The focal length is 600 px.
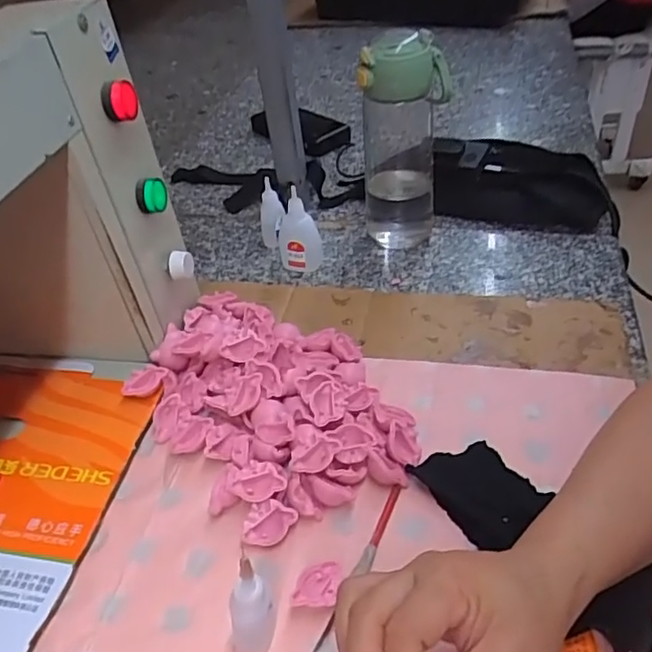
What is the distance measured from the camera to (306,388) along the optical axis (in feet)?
1.539

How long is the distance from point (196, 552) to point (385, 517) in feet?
0.424

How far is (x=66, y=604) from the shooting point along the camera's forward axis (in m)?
0.380

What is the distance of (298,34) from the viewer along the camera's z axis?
1.085m

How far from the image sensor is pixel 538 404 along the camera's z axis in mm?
466

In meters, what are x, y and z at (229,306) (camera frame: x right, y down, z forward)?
(-0.090, -0.019, 0.562)

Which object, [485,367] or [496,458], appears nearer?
[496,458]

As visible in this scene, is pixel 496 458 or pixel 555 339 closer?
pixel 496 458

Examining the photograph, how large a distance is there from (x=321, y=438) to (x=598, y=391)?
0.727 ft

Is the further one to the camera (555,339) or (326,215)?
(326,215)

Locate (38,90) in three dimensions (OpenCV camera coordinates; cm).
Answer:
(-17.4, -14.3, 36.6)

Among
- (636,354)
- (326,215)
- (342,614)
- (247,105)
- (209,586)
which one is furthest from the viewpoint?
(247,105)

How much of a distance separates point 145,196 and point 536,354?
34.7cm

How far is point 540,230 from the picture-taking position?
2.102 ft

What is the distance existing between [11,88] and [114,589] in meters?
0.315

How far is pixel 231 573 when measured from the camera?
15.35 inches

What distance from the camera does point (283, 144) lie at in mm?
783

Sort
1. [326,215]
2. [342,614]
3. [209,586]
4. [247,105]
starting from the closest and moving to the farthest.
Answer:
[342,614] < [209,586] < [326,215] < [247,105]

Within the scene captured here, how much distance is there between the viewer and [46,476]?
1.465 feet

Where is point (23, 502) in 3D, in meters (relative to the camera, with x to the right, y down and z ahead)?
(-0.217, 0.127, 0.433)

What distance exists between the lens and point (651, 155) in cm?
168.5

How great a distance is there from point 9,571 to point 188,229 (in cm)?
43.2

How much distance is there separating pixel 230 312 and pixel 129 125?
0.603 feet
